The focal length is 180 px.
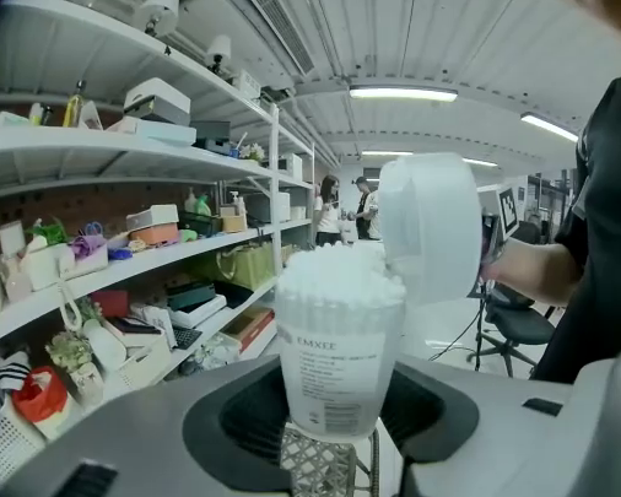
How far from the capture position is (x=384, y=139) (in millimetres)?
3468

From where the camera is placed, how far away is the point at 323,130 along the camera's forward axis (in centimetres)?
361.1

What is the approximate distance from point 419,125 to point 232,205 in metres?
3.671

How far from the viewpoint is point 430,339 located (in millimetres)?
1388

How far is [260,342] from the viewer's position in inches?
51.75

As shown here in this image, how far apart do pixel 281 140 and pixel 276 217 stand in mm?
786

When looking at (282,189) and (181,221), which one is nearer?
(181,221)

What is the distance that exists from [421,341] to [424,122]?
3561 mm

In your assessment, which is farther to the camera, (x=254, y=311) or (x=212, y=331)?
(x=254, y=311)

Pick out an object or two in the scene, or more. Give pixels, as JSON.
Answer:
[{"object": "cotton swab container", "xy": [331, 366]}]

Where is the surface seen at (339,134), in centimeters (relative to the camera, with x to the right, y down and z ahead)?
(57.5, -250.4, 370.3)

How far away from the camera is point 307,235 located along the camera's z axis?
7.937 ft

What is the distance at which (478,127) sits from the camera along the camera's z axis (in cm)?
222.1

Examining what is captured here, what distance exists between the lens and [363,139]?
3596mm

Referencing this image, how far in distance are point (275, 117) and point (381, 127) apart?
2.873 metres

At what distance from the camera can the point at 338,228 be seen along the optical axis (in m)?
2.462

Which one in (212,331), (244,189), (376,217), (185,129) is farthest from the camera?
(376,217)

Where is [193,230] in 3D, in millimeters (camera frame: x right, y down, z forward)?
(-575, -95, 852)
